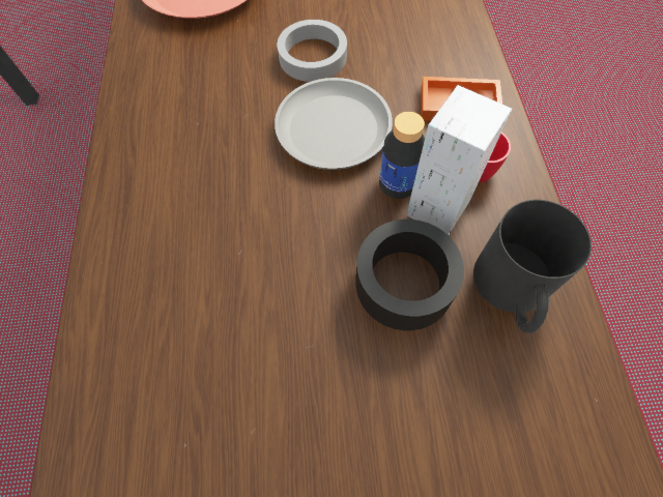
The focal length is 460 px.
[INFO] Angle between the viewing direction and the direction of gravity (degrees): 27
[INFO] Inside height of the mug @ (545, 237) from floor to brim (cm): 9
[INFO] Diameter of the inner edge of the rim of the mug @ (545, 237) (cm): 8
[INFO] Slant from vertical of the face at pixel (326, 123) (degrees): 90
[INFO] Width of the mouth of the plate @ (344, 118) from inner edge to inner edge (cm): 14
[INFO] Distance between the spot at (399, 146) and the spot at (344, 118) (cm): 15
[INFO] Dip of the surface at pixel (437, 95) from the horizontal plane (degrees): 0
